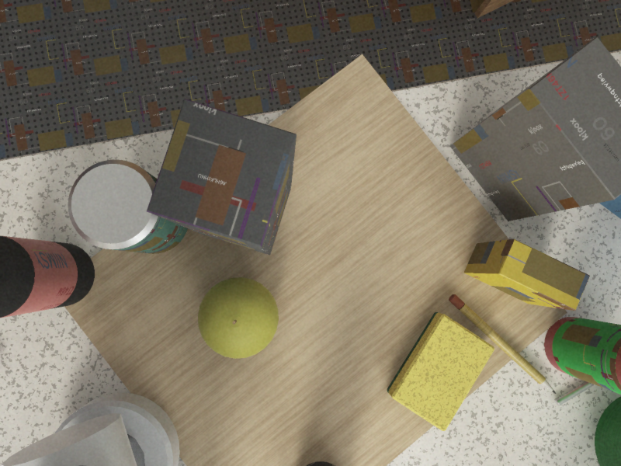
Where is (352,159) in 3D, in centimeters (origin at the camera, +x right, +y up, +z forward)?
(4.1, 7.3, 49.5)

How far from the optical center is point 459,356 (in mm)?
462

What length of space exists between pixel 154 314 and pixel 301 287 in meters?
0.143

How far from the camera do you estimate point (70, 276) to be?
1.374ft

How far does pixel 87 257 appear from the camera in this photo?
0.467 m

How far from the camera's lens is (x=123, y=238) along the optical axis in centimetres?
35.7

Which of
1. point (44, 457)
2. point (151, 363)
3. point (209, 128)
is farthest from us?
point (151, 363)

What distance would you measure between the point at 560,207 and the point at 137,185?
33.1 centimetres

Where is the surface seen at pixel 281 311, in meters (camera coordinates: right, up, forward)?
(-0.028, -0.076, 0.481)

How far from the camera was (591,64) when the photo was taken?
34.5cm

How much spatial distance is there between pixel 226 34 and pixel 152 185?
949 mm

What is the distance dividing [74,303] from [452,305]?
1.190ft

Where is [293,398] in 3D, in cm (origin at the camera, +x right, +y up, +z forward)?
(-1.7, -15.8, 47.6)

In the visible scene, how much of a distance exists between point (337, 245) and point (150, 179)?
19.7cm

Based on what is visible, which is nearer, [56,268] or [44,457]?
[44,457]

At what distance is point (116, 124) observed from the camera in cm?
116.8

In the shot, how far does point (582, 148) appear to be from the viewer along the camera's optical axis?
340 millimetres

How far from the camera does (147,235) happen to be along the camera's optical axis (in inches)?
14.37

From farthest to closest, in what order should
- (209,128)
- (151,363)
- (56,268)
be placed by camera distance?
(151,363), (56,268), (209,128)

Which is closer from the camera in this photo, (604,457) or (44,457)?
(44,457)

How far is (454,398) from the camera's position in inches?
18.07

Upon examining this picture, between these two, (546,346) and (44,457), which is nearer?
(44,457)
